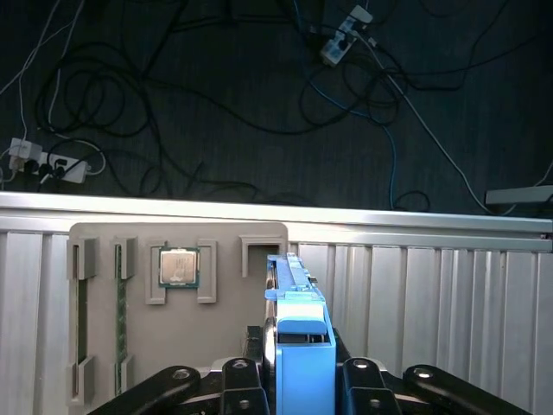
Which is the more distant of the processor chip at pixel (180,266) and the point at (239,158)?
Farther: the point at (239,158)

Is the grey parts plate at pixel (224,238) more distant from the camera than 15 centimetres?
Yep

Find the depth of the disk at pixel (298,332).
12.3 centimetres.

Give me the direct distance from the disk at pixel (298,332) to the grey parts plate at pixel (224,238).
About 22.4 centimetres, straight-line.

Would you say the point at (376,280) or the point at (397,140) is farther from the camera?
The point at (397,140) sits farther back.

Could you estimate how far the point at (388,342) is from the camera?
Somewhere near 36.3 centimetres.

